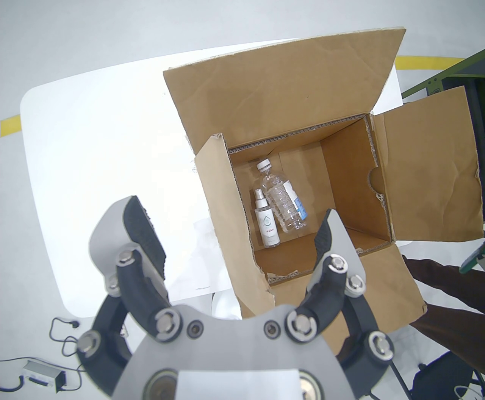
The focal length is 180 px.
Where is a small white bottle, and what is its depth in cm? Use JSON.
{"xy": [263, 211], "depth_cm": 41.4}
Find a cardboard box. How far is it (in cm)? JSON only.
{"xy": [399, 172], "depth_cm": 29.0}
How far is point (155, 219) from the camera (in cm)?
43.8
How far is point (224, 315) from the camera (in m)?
0.74
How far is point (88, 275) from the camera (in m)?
0.43
